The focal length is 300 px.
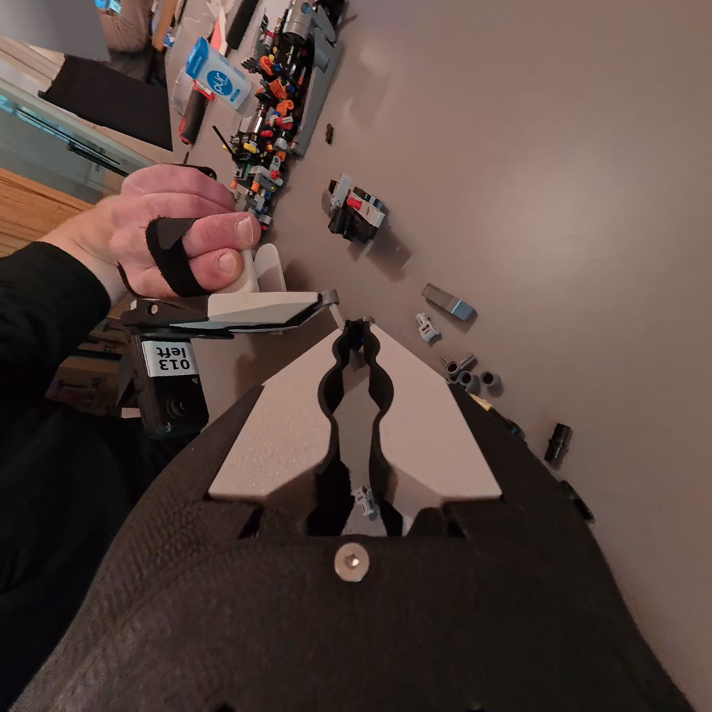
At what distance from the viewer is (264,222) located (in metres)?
0.323

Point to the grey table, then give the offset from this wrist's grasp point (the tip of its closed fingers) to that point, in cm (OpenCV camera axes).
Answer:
[539, 193], offset (8.7, -6.3, -1.0)

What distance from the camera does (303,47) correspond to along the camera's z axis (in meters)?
0.284

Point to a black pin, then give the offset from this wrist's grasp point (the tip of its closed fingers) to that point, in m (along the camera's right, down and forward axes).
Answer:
[559, 441], offset (0.079, 0.048, -0.035)

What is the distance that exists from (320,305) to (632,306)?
0.136m

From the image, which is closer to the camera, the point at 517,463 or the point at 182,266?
the point at 517,463

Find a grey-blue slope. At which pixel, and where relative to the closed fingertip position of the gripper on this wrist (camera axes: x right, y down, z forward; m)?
(448, 302), offset (0.046, -0.012, -0.002)

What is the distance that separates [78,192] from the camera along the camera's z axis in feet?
10.865

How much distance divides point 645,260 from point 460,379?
0.082 metres

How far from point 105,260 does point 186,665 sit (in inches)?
18.06

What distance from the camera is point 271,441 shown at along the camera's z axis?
75 millimetres

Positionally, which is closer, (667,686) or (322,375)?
(667,686)

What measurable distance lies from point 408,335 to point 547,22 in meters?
0.175

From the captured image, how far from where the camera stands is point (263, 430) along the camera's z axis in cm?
7.8

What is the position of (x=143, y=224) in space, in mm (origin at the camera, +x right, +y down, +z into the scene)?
(-136, -84, 192)

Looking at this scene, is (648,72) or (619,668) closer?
(619,668)

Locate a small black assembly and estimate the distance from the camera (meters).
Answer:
(356, 214), 0.202 meters

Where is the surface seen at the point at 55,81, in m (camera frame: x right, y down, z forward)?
(-0.776, -0.710, 0.771)

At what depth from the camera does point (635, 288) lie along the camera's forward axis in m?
0.114

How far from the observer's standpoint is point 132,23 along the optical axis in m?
1.296

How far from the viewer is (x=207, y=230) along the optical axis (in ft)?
0.551
